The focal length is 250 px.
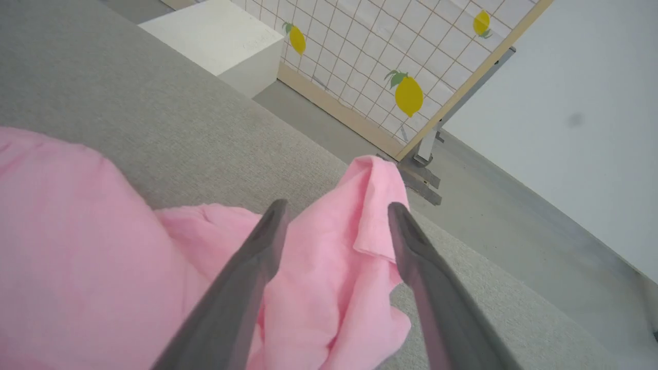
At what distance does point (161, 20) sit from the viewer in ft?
1.869

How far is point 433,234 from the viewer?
274 mm

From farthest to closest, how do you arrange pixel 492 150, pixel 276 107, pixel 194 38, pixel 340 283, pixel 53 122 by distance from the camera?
1. pixel 492 150
2. pixel 276 107
3. pixel 194 38
4. pixel 53 122
5. pixel 340 283

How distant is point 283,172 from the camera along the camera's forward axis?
0.738 feet

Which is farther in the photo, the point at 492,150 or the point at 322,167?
the point at 492,150

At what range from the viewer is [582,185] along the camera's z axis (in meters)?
0.770

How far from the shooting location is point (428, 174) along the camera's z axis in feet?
2.716

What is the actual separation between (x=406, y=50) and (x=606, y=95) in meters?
0.517

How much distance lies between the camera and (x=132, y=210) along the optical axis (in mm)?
130

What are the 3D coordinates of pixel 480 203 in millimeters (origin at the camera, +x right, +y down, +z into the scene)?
(507, 65, 842)

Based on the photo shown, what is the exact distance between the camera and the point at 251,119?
247mm

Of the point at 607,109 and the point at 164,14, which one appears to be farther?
the point at 164,14

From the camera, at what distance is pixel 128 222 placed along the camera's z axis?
0.126 meters

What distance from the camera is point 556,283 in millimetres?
781

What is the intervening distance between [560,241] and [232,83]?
3.895 feet

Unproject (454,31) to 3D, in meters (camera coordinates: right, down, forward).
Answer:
(0.256, -0.315, 0.509)

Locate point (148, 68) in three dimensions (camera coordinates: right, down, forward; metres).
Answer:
(-0.169, -0.109, 0.231)

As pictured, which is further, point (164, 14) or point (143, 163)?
point (164, 14)

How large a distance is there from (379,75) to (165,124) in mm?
565

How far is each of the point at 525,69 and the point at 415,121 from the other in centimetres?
30.5

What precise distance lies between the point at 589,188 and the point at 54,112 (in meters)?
1.181

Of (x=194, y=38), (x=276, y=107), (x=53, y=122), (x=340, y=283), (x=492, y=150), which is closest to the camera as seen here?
(x=340, y=283)
